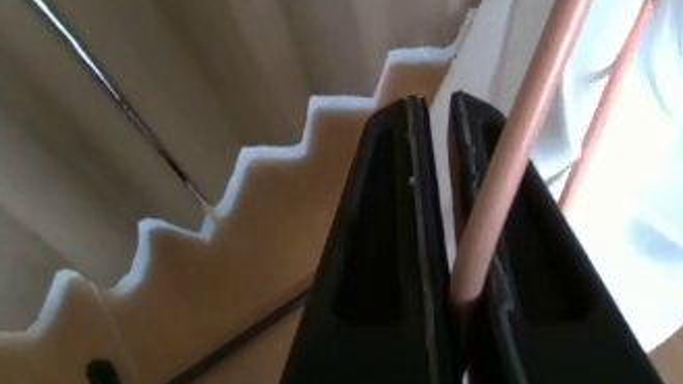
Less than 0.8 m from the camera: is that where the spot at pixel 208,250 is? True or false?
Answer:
false
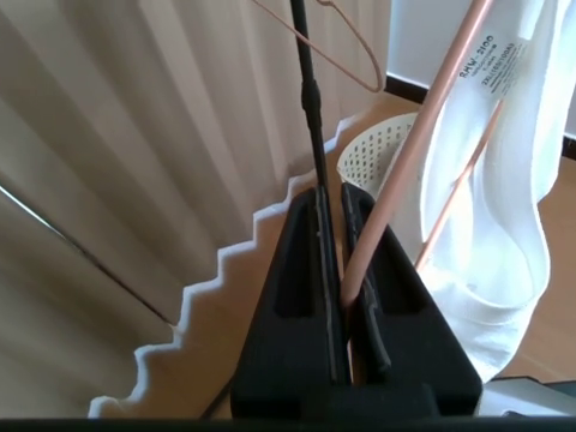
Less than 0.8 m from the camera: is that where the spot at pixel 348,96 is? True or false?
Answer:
false
